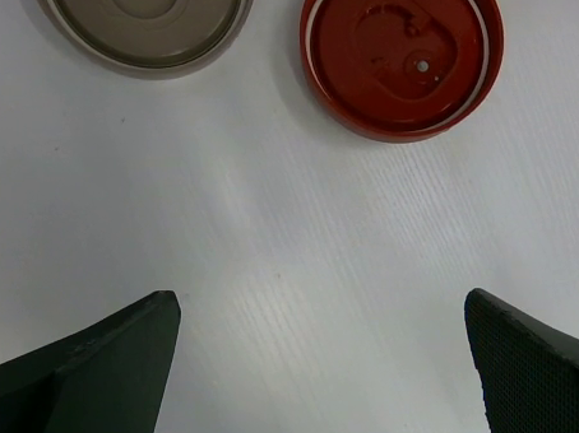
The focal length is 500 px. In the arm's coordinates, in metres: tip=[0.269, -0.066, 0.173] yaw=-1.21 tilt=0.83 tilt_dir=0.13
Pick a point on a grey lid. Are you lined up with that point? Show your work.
Grey lid: at (152, 1)
Spot straight below the gripper: (259, 254)
Offset right in the picture: about -0.057 m
Offset up in the picture: about 0.140 m
Picture right, in the arm's axes = (cos(yaw), sin(yaw)) = (cos(-1.21), sin(-1.21)) = (0.353, -0.936)
Picture up, in the arm's axes = (-sin(yaw), cos(yaw)) = (0.936, 0.353)
Move = offset right * picture right + offset up * picture up = -0.057 * (0.353, -0.936) + 0.140 * (0.936, 0.353) = (0.111, 0.103) m
Goal = tip + move = (0.269, -0.066) + (0.111, 0.103) = (0.380, 0.037) m
Length of the move = sqrt(0.111^2 + 0.103^2) = 0.151 m
Lined up (within 0.02 m)? 0.151 >= 0.02, so no
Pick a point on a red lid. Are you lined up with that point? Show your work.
Red lid: at (402, 27)
Spot straight below the gripper: (259, 254)
Offset right in the picture: about 0.085 m
Offset up in the picture: about 0.134 m
Picture right, in the arm's axes = (cos(yaw), sin(yaw)) = (cos(-1.21), sin(-1.21)) = (0.353, -0.936)
Picture up, in the arm's axes = (-sin(yaw), cos(yaw)) = (0.936, 0.353)
Move = offset right * picture right + offset up * picture up = 0.085 * (0.353, -0.936) + 0.134 * (0.936, 0.353) = (0.155, -0.032) m
Goal = tip + move = (0.269, -0.066) + (0.155, -0.032) = (0.424, -0.098) m
Length of the move = sqrt(0.155^2 + (-0.032)^2) = 0.158 m
Lined up (within 0.02 m)? 0.158 >= 0.02, so no
